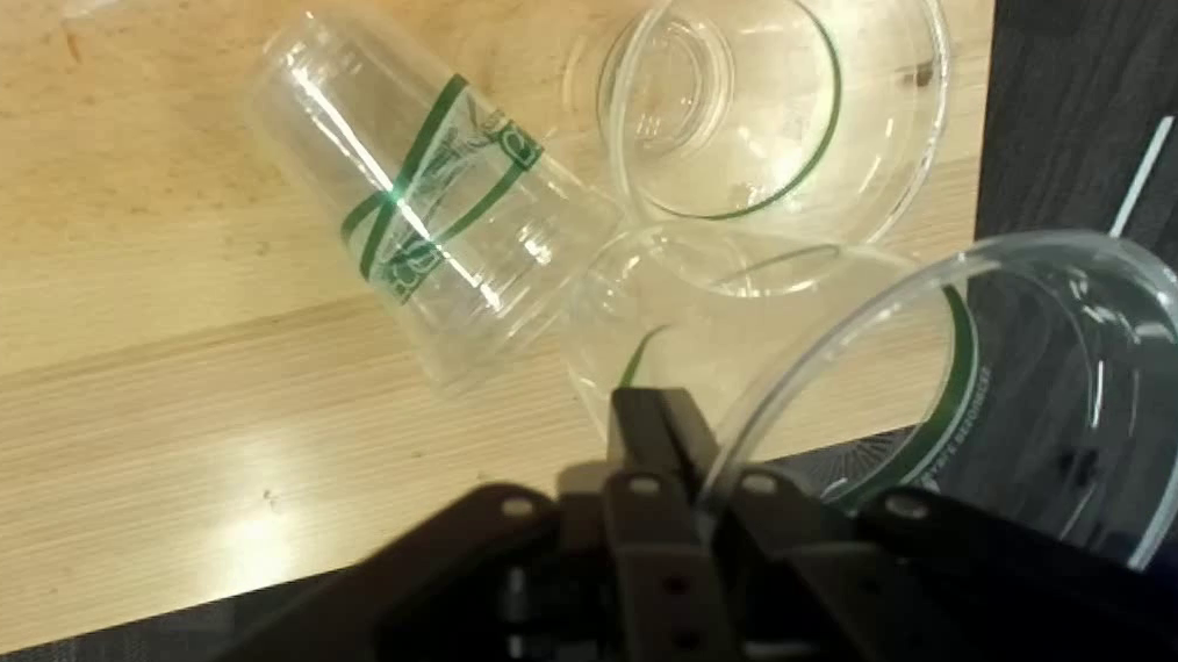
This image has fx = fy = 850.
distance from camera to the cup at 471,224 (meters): 0.340
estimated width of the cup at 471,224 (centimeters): 7.9
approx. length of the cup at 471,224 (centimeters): 14.7
